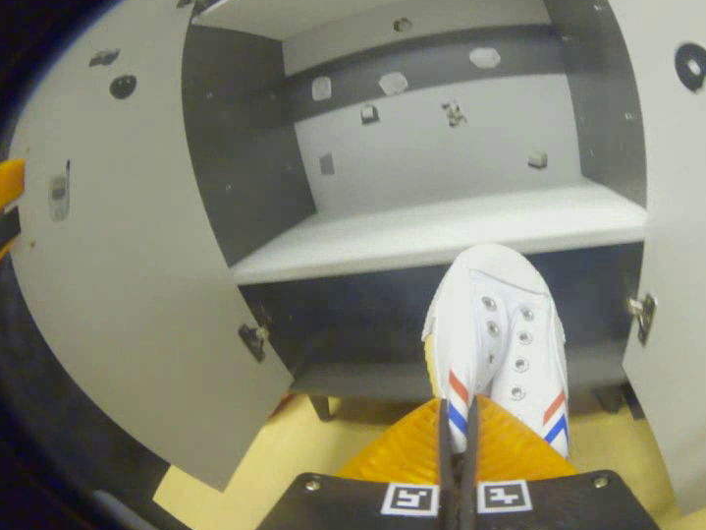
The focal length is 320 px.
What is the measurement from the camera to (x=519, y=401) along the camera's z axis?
0.435 ft

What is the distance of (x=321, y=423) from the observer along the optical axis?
45.9 centimetres

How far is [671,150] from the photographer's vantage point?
4.77 inches

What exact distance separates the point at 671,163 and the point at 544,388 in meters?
0.20

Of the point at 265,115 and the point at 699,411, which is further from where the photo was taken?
the point at 265,115

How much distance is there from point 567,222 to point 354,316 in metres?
0.37

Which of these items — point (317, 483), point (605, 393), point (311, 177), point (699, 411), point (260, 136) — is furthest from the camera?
point (311, 177)

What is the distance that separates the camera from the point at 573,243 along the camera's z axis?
220 millimetres

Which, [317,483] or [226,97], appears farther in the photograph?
[226,97]

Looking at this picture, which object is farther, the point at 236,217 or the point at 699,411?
the point at 236,217

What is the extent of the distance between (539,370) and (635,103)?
0.891ft

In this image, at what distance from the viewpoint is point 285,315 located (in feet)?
1.45

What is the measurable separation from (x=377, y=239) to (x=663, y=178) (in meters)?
0.29

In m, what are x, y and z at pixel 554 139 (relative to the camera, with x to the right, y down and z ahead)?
(0.303, -0.236, 0.390)

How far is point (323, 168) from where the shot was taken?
566 millimetres

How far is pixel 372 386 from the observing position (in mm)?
364

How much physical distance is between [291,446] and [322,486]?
44.9 centimetres

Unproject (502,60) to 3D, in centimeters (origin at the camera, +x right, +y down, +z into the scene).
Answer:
(20.0, -37.4, 36.2)

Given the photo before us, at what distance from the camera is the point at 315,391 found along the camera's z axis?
38.2 centimetres

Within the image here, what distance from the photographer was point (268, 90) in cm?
46.8

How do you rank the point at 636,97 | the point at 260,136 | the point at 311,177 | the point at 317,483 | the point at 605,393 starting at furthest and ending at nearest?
the point at 311,177, the point at 260,136, the point at 605,393, the point at 636,97, the point at 317,483

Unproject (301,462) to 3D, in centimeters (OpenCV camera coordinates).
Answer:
(-10.6, 32.8, 39.1)

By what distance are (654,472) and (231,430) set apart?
50.0 centimetres
